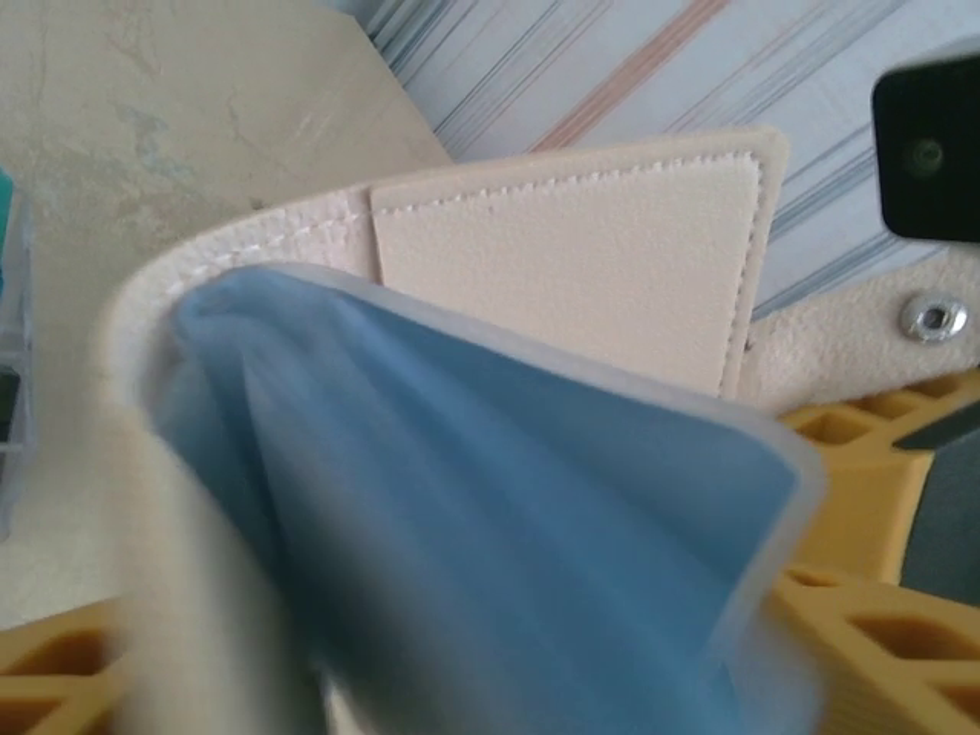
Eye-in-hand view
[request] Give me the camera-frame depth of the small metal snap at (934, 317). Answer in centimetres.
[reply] 11.0 cm
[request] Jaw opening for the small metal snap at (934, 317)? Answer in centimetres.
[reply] 1.2 cm
